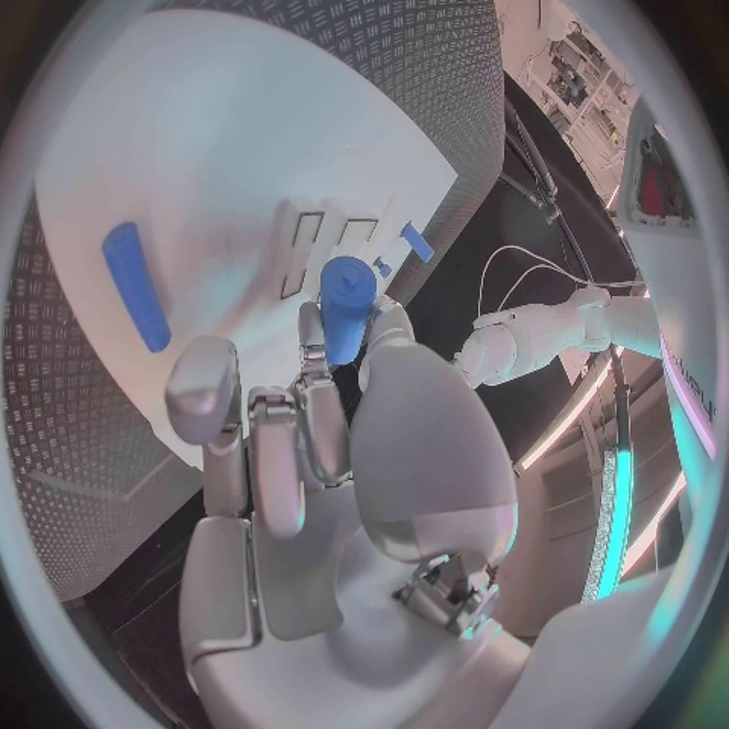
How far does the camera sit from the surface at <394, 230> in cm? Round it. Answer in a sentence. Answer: I'd estimate 21 centimeters.
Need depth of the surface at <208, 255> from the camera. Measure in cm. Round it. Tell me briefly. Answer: Maybe 8 centimeters.
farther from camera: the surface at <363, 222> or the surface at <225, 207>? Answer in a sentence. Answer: The more distant is the surface at <363, 222>.
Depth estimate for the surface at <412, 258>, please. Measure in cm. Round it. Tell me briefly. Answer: Around 38 centimeters.
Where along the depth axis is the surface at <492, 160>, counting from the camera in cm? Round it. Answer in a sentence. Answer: That's 28 centimeters.
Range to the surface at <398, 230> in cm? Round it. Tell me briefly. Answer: 22 centimeters or so.
